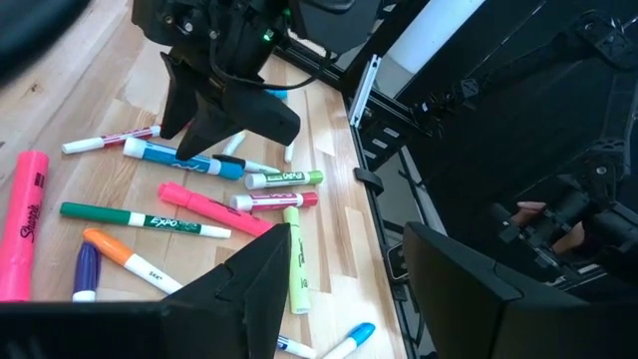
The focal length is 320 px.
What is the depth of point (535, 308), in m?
0.05
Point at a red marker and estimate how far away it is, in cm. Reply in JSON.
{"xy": [173, 193], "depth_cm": 30.1}
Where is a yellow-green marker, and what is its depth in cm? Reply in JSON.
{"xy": [297, 287], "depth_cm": 31.7}
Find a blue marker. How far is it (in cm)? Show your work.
Position in the image: (150, 151)
Edge pixels: (125, 145), (242, 174)
Apparent size = sqrt((242 - 125)^2 + (174 - 145)^2) = 121 px
Physical size: about 11.8 cm
Distance = focal length * physical size / apparent size = 320 * 11.8 / 121 = 31.2 cm
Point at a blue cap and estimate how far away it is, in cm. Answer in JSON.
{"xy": [362, 332], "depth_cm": 33.4}
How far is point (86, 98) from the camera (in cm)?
32.4
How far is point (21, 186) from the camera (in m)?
0.23
